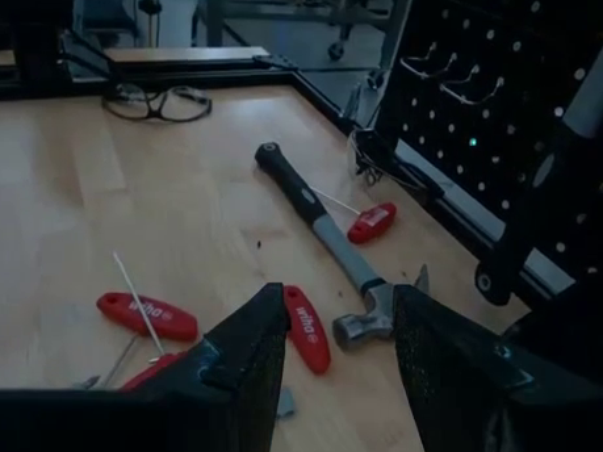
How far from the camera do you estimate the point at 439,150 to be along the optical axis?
47.8 cm

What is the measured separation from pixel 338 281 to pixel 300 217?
0.306ft

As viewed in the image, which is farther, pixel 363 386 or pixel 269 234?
pixel 269 234

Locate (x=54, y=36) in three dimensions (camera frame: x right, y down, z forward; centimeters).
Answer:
(-31.4, -24.1, 53.4)

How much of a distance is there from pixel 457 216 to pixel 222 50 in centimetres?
54.3

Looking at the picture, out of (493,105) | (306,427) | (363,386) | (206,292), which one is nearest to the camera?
(306,427)

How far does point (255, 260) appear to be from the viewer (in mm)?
385

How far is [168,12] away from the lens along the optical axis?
196.9cm

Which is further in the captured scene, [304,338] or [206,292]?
[206,292]

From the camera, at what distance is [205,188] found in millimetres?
459

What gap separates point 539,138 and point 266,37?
2.975m

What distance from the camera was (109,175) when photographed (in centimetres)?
45.0

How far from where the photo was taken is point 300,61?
10.528 feet

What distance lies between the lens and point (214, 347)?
69mm

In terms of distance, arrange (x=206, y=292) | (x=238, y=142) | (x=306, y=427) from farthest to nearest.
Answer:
(x=238, y=142) → (x=206, y=292) → (x=306, y=427)

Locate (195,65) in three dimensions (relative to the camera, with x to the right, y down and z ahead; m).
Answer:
(-0.173, -0.261, 0.689)

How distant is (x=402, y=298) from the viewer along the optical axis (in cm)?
9.6

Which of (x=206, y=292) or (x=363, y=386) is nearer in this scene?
(x=363, y=386)

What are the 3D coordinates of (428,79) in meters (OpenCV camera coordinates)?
(0.140, -0.161, 0.469)

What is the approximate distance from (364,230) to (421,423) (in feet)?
1.121

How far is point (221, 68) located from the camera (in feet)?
2.296

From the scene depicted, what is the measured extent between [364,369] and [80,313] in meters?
0.215

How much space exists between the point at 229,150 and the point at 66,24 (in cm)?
26.6
